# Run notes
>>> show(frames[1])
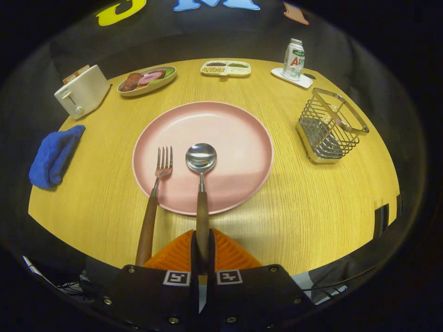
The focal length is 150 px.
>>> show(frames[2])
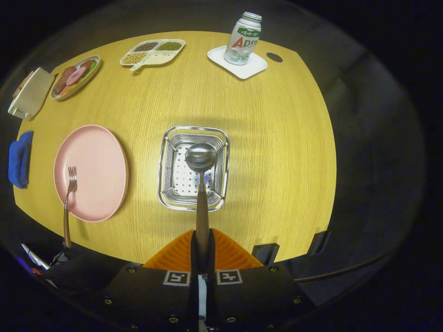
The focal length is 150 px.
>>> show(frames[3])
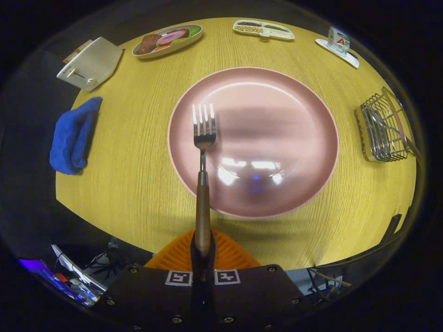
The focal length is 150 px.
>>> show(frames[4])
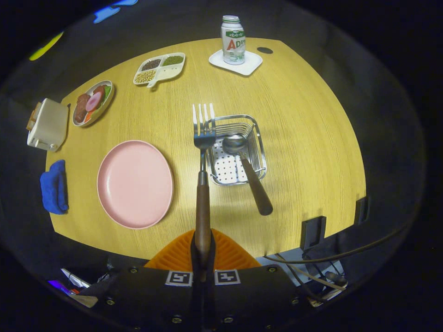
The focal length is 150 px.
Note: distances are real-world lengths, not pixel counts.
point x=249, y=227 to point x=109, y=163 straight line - 34.6 cm.
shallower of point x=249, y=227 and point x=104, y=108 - Point x=249, y=227.
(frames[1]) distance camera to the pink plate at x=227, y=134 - 24.3 cm.
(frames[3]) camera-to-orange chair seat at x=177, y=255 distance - 8.4 cm.
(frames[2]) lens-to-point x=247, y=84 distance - 28.4 cm.
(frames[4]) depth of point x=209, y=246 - 9.9 cm.
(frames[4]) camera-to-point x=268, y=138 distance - 28.4 cm.
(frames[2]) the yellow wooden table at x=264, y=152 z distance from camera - 27.4 cm.
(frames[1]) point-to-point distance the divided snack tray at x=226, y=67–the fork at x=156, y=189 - 46.5 cm.
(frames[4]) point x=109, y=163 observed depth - 27.7 cm.
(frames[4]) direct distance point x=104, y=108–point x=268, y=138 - 46.0 cm.
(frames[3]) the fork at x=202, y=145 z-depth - 15.7 cm.
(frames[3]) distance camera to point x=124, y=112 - 21.6 cm.
